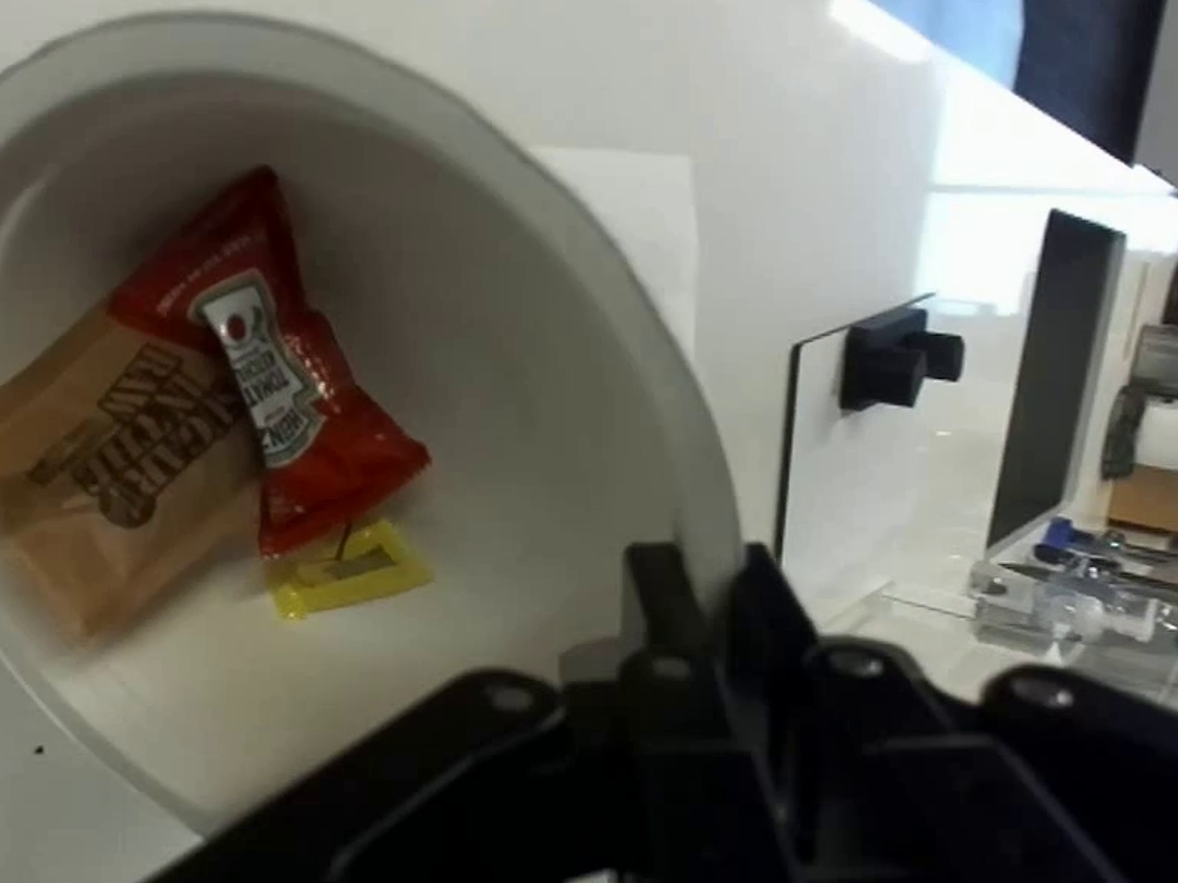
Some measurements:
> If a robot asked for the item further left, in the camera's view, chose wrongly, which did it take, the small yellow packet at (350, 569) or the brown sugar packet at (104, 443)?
the small yellow packet
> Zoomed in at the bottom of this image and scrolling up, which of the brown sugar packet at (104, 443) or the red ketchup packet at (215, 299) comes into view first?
the brown sugar packet
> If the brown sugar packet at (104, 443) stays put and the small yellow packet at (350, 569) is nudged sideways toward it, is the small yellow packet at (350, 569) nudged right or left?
left
